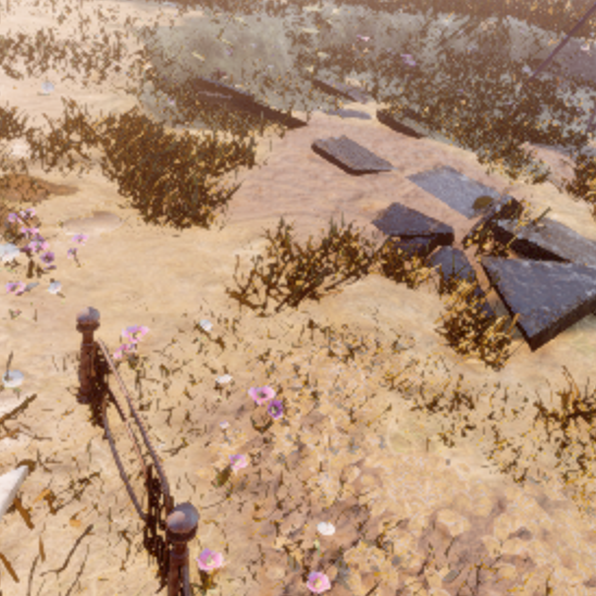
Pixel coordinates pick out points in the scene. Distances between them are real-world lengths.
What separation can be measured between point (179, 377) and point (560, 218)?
22.6 feet

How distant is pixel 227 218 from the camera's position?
29.6 feet

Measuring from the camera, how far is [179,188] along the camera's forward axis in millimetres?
9235

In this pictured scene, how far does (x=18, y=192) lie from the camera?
347 inches

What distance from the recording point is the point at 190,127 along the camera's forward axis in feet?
40.4

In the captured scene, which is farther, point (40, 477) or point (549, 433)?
point (549, 433)

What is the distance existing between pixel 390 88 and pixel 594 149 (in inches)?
204

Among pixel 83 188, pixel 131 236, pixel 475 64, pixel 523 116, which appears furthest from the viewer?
pixel 475 64

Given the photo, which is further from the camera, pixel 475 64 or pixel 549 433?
pixel 475 64

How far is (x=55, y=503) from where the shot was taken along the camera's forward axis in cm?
514

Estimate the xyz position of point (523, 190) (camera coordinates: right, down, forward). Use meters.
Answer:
(3.85, -1.81, 11.40)

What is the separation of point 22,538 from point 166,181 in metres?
5.11

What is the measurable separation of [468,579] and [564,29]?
20202 millimetres

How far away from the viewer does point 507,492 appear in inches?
210

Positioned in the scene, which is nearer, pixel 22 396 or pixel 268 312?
pixel 22 396

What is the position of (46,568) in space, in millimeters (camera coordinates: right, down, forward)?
(-1346, 1447, 4745)

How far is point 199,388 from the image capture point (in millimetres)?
6104

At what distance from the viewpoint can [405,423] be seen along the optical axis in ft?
19.3

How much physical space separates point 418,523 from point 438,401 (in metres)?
1.24

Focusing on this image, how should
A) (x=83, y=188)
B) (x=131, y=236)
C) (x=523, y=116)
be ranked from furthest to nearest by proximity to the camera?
1. (x=523, y=116)
2. (x=83, y=188)
3. (x=131, y=236)

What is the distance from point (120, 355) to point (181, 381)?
1.74 feet

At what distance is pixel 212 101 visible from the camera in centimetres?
1292

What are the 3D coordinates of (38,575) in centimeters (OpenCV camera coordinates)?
(-138, 146, 471)
